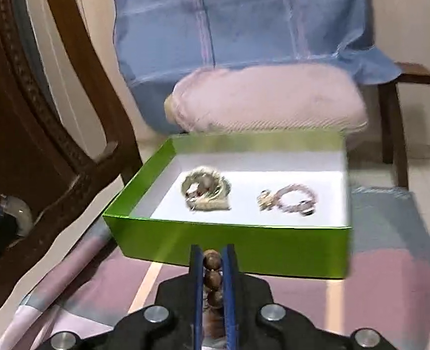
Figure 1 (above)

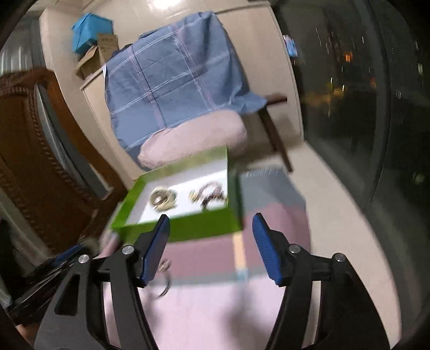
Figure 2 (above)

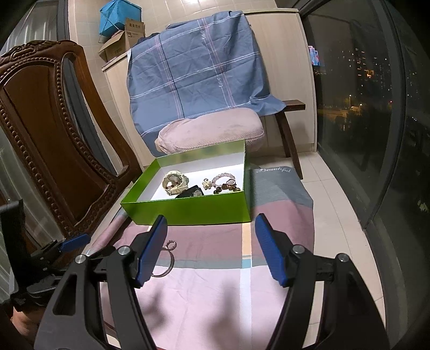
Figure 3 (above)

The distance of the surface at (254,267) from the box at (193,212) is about 0.141 m.
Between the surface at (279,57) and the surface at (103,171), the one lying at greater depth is the surface at (279,57).
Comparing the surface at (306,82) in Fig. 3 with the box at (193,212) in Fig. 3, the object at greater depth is the surface at (306,82) in Fig. 3.
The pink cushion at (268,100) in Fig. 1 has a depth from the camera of 0.535 m.
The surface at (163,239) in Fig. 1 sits 0.329 m from the camera.
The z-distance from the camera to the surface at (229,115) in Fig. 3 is 0.633 m.
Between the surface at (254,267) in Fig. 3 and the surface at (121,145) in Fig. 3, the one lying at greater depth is the surface at (121,145) in Fig. 3.
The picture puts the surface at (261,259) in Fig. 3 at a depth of 0.215 m.
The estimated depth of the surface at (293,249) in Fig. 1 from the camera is 0.278 m.
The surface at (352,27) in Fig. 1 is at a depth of 0.877 m.
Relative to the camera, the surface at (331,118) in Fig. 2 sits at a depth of 0.711 m.
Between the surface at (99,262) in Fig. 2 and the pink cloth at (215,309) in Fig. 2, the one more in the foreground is the surface at (99,262) in Fig. 2.
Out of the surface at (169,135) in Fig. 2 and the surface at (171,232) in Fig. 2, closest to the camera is the surface at (171,232) in Fig. 2.
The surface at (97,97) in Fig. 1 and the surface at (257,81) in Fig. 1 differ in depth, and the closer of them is the surface at (97,97) in Fig. 1.
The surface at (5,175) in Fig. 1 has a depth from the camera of 0.283 m.
